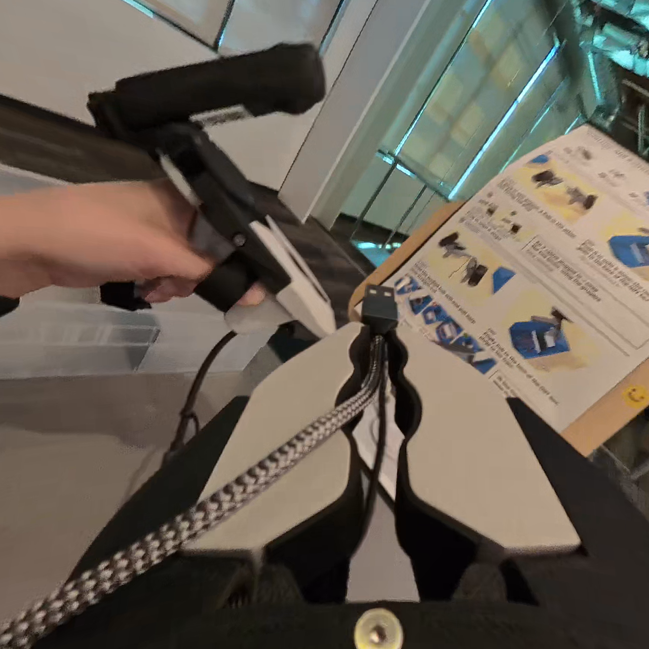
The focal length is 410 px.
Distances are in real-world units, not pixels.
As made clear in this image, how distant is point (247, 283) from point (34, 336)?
234mm

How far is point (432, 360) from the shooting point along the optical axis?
0.104 metres

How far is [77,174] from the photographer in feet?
7.615

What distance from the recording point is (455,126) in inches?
184.99

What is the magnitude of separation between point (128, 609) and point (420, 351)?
0.080 meters

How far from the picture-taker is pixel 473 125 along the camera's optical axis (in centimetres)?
489.6

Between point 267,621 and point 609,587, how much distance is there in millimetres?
48

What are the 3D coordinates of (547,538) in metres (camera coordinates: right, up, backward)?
(0.036, -0.034, -0.058)

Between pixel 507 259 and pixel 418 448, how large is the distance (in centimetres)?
46.0

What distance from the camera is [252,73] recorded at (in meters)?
0.237

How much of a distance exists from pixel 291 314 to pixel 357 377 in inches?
6.36

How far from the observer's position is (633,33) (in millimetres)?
3227

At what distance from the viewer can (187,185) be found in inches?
9.47

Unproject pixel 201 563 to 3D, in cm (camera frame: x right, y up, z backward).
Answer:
(-1.8, -3.7, -6.4)

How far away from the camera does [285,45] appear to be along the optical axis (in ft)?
0.771

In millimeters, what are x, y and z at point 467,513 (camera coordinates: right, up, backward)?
(25, -32, -64)

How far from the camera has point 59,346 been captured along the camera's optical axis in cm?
40.2

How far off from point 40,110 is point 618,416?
3.218 meters
